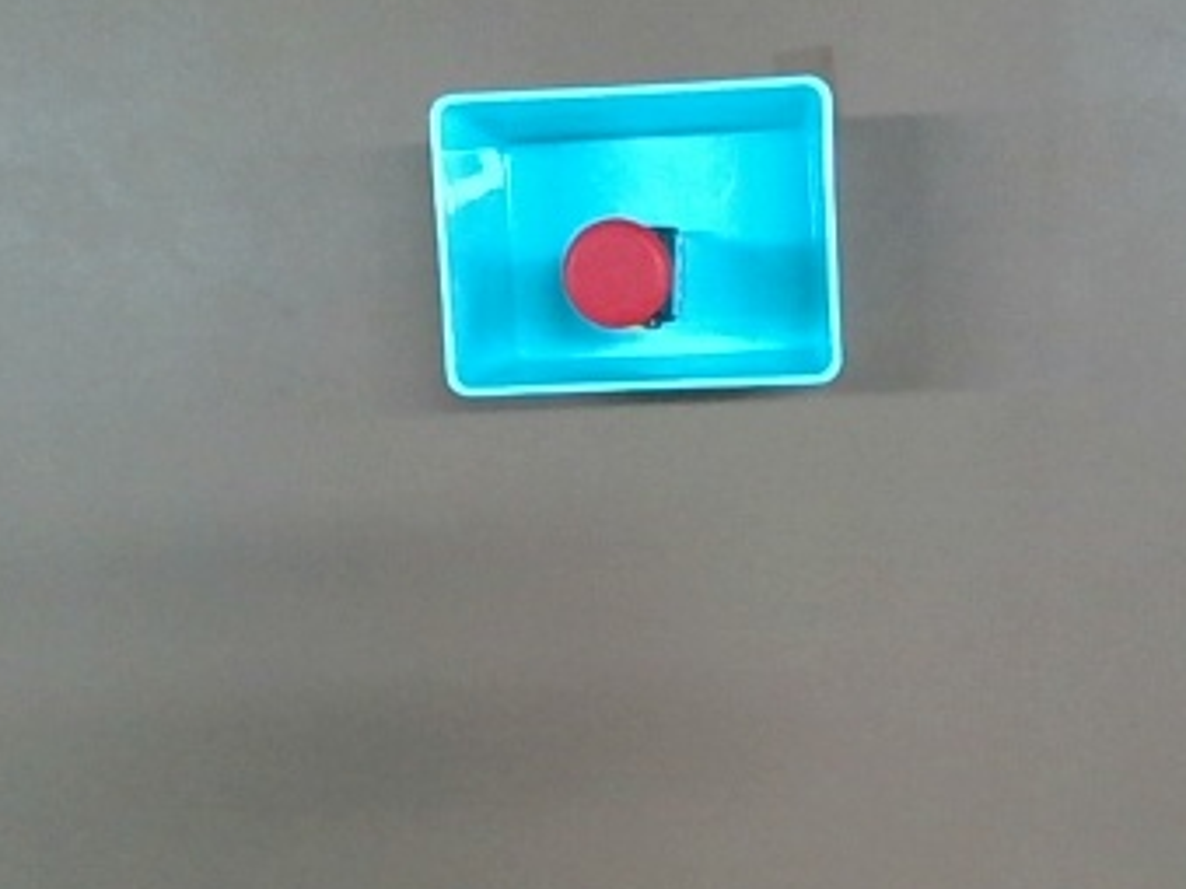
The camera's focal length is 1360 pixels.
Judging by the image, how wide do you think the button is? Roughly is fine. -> approx. 4 centimetres
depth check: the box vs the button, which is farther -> the box
